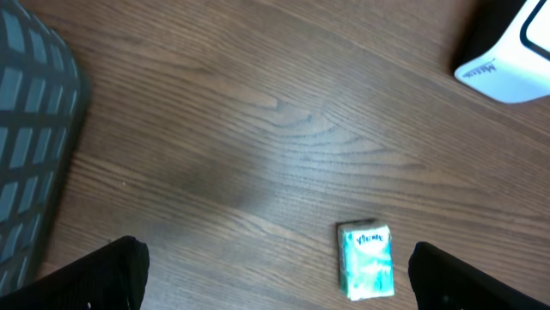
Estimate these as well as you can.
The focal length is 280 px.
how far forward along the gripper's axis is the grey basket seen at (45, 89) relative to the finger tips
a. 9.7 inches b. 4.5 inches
b
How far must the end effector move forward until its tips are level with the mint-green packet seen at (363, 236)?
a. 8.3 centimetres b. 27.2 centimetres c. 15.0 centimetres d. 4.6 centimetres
c
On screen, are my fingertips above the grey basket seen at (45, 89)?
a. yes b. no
b
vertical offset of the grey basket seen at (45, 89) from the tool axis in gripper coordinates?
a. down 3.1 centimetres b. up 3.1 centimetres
b
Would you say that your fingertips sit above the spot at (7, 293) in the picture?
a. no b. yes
b
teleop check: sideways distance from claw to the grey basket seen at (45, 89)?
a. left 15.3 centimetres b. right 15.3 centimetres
a
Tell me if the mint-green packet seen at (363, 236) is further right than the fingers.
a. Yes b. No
a
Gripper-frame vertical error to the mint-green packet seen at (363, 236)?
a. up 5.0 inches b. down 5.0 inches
b
